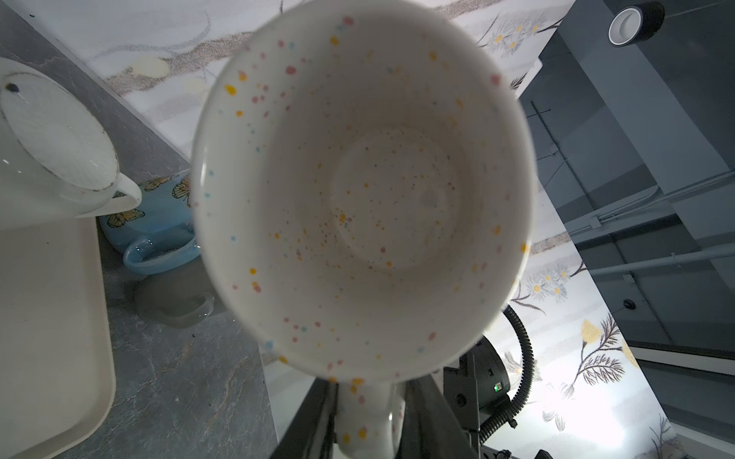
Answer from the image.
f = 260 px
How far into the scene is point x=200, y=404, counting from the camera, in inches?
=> Looks like 13.7 in.
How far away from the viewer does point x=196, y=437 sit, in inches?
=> About 12.8 in from the camera.
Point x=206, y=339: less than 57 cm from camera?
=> yes
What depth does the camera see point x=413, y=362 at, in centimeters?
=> 6.0 cm.
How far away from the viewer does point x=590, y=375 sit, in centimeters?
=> Approximately 70.8 cm.
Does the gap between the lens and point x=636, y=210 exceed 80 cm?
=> yes
